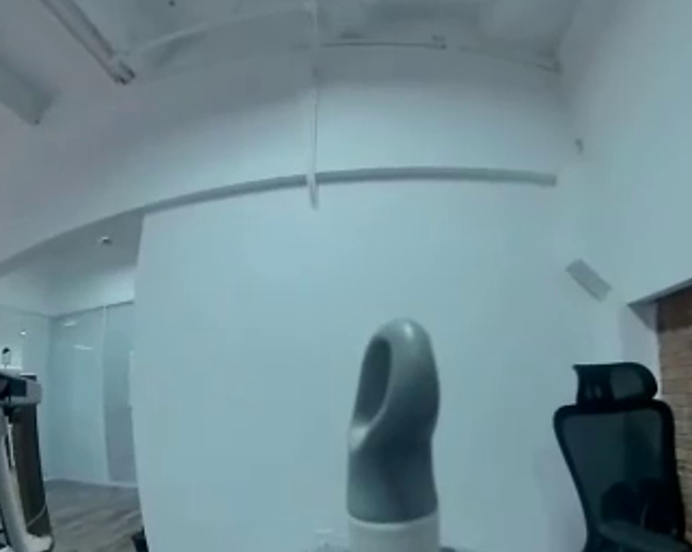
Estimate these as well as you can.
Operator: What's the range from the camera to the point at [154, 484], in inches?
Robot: ~52.7 inches
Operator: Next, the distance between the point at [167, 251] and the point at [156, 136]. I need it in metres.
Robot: ~0.807 metres
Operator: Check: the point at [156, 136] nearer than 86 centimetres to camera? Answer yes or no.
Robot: no
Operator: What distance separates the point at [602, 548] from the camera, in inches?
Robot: ~19.1 inches
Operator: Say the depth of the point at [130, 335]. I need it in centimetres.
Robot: ~375.5 centimetres
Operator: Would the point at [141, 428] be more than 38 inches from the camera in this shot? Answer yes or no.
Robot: yes
